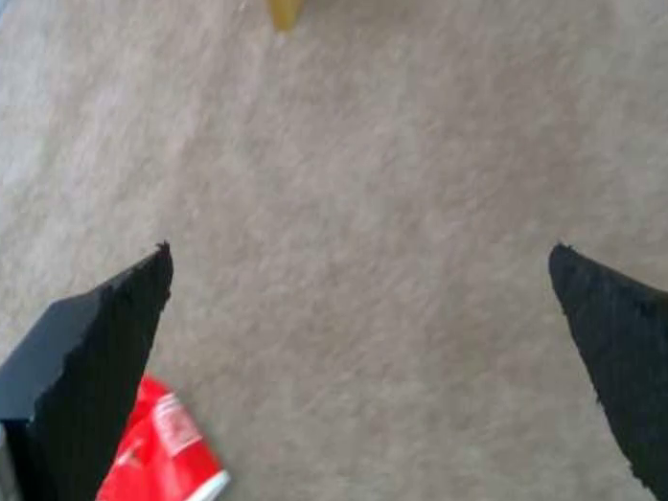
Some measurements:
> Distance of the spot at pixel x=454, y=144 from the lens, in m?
0.435m.
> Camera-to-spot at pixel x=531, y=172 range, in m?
0.400m.
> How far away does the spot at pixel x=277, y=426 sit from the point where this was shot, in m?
0.355m.
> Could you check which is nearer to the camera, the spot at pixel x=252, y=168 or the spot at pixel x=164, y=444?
The spot at pixel x=164, y=444.
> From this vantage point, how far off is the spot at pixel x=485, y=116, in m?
0.440m.
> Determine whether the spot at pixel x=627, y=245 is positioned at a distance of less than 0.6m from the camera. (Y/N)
Y.
